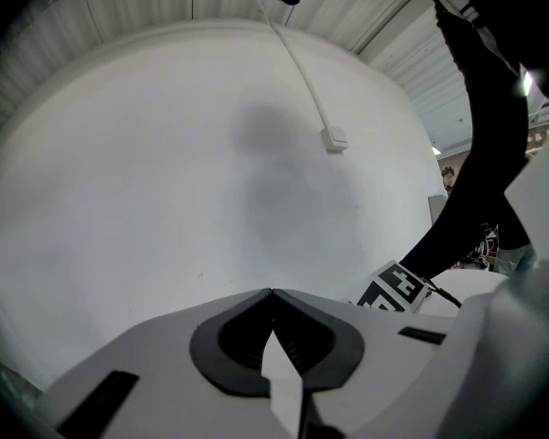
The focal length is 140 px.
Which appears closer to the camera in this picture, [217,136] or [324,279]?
[217,136]

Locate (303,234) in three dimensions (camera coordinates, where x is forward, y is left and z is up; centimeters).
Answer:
(42.3, -8.7, -4.4)

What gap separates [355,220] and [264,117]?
1.599ft

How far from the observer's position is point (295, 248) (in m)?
0.41

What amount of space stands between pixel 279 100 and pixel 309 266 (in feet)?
1.94

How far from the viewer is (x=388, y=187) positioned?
0.59 metres

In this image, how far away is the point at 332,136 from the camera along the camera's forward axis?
1.444 ft

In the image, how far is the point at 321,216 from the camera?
44.8 cm

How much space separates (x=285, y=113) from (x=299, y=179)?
0.849 feet

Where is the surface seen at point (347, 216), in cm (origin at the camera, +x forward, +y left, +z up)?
(48.5, -26.5, 1.2)

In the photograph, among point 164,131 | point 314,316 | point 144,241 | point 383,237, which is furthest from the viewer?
point 383,237

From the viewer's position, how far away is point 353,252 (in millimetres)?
483

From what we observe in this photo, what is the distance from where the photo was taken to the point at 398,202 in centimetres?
61.7

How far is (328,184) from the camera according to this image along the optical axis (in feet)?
1.54

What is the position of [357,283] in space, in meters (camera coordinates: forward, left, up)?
(0.482, -0.319, -0.247)

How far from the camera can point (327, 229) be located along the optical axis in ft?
1.48

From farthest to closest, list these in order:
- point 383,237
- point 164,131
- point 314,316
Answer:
point 383,237 > point 164,131 > point 314,316

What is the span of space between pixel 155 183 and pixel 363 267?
744 mm

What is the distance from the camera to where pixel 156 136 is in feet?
1.02

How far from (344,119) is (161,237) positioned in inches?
32.21

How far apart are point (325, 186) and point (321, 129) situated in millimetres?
239

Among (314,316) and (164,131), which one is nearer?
(314,316)

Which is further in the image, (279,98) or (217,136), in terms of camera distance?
(279,98)
